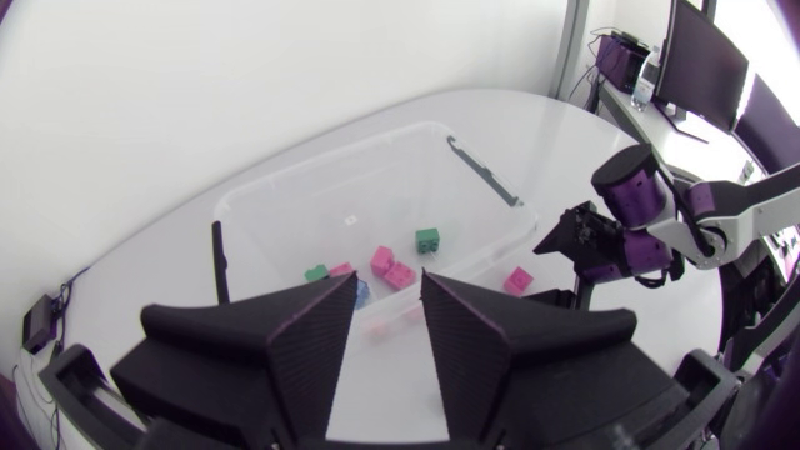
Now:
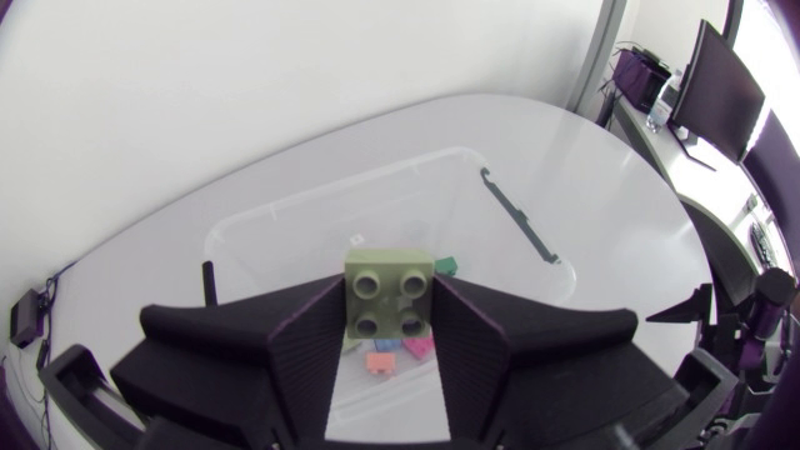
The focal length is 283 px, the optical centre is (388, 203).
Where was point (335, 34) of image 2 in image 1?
[321, 43]
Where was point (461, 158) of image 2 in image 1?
[430, 130]
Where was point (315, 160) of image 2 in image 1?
[311, 158]
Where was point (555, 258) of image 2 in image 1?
[516, 199]
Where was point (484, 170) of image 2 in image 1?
[450, 138]
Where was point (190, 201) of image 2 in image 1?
[199, 203]
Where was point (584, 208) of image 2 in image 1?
[567, 180]
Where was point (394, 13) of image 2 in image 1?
[373, 20]
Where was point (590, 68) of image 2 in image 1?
[566, 53]
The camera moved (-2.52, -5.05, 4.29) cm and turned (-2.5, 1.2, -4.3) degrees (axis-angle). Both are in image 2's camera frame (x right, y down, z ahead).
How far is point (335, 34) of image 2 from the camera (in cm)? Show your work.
In image 1: (321, 43)
Lens distortion: too large to triangulate
Depth by eye: about 44.3 cm
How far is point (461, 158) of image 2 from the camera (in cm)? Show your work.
In image 1: (430, 130)
Lens distortion: small
Corrected for the turn = (430, 130) rotated by (2.5, -1.2, 4.3) degrees = (430, 120)
Shift in y = 120 - 158 = -38 px
Pixels from centre = 120 - 203 = -83 px
Depth = (focal length * move down - pixels from centre * move ahead) / shift = (283 * (-5.05) - (-83) * 4.29) / (-38) = (-1429.15 - (-356.07)) / (-38) = -1073.08 / (-38) = 28.2 cm
